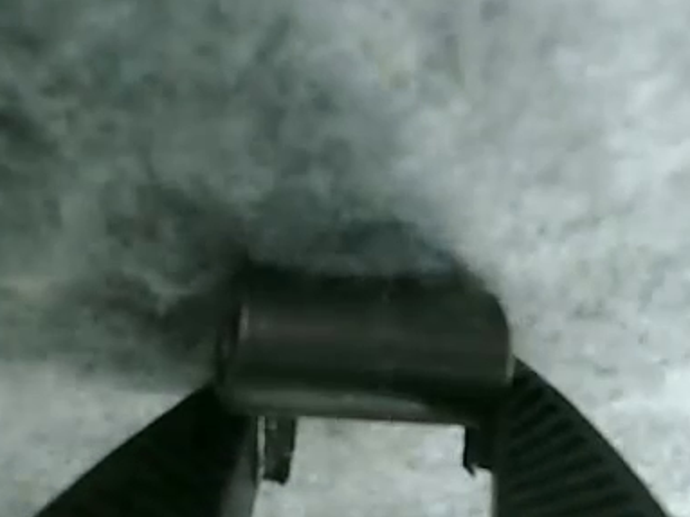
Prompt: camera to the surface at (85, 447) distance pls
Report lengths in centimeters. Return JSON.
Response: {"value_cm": 12}

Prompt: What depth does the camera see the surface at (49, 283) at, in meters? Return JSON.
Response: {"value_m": 0.10}

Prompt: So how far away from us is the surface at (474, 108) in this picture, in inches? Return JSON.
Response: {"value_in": 3}

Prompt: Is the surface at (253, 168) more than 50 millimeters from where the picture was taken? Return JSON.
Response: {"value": true}

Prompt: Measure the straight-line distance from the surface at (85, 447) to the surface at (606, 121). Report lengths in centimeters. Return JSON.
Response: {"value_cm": 9}

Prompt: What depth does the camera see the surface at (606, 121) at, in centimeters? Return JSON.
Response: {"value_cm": 9}

